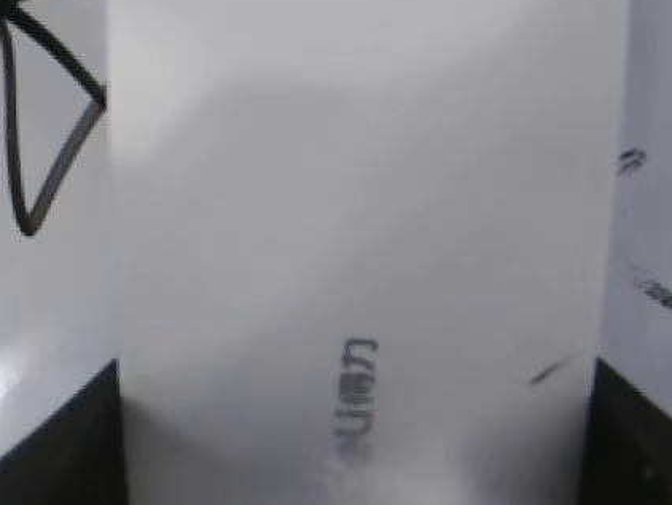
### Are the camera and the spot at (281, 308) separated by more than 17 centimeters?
No.

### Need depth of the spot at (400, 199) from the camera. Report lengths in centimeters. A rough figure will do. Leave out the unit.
9

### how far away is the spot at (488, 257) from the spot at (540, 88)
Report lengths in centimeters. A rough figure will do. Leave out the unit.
2

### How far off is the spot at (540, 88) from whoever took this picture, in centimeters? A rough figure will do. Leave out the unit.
9

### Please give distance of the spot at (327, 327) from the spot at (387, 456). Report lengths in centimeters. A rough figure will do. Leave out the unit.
2

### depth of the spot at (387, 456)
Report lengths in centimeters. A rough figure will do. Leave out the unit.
10

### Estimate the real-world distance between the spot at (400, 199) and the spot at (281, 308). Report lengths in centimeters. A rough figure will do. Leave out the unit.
2

